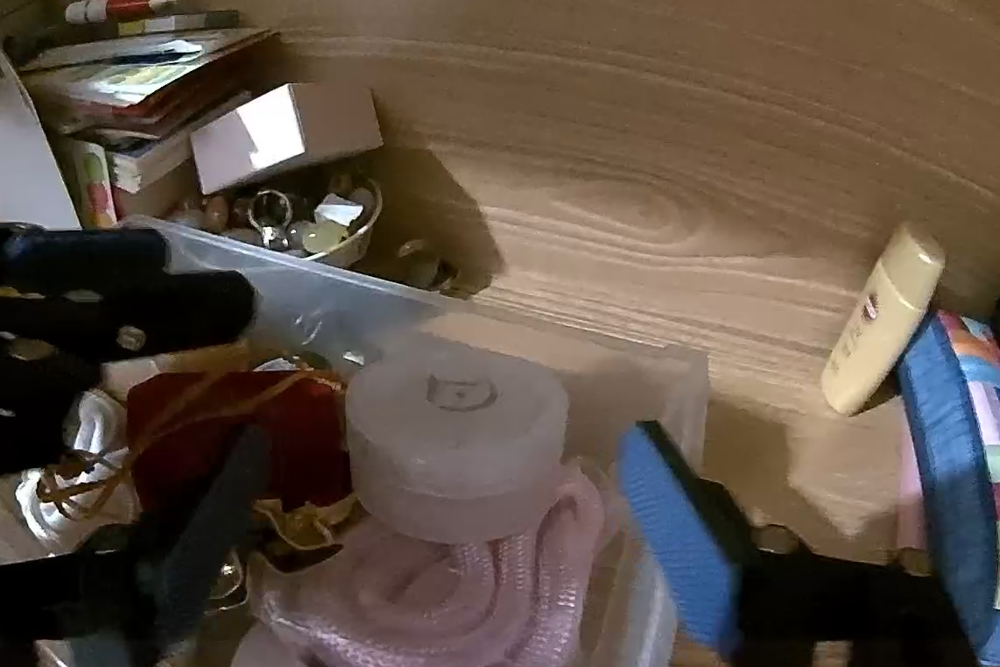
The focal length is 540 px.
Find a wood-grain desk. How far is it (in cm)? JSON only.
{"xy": [667, 145], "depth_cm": 23.4}
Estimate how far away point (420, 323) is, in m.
0.187
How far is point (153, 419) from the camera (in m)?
0.149
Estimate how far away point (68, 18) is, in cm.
25.4
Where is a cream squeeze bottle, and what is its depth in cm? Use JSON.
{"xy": [882, 321], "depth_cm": 18.8}
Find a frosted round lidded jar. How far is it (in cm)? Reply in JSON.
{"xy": [457, 435], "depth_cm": 13.5}
